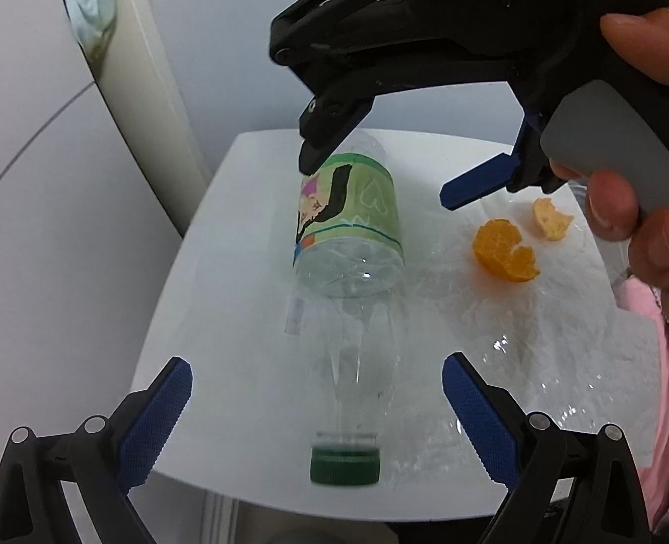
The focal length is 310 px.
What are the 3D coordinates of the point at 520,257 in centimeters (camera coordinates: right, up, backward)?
(13.1, 1.0, -19.1)

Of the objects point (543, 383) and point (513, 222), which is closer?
point (543, 383)

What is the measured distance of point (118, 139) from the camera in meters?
0.25

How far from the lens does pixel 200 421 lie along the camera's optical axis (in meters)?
0.16

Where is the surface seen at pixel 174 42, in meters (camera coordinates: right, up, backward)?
(-0.170, 0.252, -0.237)

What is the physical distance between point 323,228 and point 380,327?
7.2cm

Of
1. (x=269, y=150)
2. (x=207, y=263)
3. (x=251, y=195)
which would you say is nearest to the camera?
(x=207, y=263)

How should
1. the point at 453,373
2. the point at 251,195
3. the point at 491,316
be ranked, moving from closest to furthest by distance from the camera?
the point at 453,373, the point at 491,316, the point at 251,195

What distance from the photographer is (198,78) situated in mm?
281

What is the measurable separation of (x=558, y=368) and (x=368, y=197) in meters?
0.17

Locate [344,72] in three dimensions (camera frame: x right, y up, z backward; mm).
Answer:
(4, 62, -83)

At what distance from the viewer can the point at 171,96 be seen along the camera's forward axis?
0.911ft

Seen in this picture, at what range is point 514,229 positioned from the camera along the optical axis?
201 mm

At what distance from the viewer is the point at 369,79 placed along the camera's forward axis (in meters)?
0.08

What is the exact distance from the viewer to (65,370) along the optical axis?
193mm

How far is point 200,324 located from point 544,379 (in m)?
0.23

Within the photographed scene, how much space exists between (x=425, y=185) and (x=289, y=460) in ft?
0.77

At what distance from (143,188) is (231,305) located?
22.8 cm

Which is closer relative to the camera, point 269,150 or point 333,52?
point 333,52

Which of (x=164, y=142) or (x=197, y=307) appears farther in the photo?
(x=164, y=142)

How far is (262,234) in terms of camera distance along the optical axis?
235mm

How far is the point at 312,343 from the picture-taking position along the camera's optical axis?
18.4 centimetres

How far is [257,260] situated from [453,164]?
0.20 m
